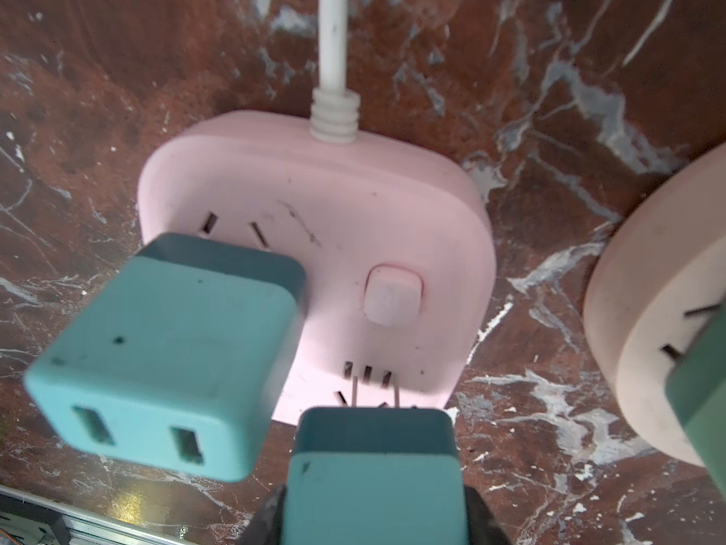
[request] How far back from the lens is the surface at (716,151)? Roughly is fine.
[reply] Approx. 93 millimeters.
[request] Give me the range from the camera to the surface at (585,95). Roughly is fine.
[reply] Approx. 95 millimeters.
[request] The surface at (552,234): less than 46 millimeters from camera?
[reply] No.
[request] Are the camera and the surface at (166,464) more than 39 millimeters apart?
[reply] Yes.
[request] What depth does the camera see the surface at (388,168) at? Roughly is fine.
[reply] Approx. 86 millimeters.
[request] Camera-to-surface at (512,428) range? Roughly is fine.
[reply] Approx. 164 millimeters.
